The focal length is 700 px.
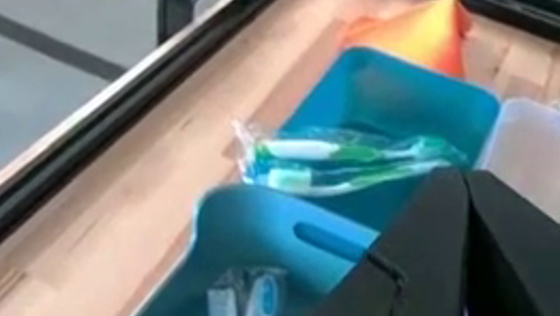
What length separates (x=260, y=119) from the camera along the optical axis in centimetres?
56.4

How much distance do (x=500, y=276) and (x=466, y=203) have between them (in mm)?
15

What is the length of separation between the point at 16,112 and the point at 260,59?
1345 millimetres

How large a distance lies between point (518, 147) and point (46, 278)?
32.9 centimetres

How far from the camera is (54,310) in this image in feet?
1.409

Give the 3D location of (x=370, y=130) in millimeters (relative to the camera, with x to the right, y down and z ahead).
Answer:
(74, -23, 559)

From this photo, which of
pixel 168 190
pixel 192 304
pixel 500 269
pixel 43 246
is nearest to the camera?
pixel 500 269

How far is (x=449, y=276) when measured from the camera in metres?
0.071

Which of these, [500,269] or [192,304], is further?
[192,304]

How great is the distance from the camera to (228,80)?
597 millimetres

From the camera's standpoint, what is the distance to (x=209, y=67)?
0.607m

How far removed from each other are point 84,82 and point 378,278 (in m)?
1.932

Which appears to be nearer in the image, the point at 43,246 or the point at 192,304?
the point at 192,304

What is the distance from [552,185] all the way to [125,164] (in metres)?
0.318

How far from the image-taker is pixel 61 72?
1943mm

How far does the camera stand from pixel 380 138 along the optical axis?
536 mm

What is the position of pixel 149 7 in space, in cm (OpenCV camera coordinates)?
(-39.5, -46.8, 220.9)

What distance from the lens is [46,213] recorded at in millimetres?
480

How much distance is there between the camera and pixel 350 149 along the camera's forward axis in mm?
482

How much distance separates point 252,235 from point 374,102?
18.6 cm

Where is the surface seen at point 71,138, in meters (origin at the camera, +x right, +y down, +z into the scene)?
(-0.141, -0.015, 0.514)

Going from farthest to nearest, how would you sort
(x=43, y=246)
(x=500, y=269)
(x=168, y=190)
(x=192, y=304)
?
(x=168, y=190), (x=43, y=246), (x=192, y=304), (x=500, y=269)
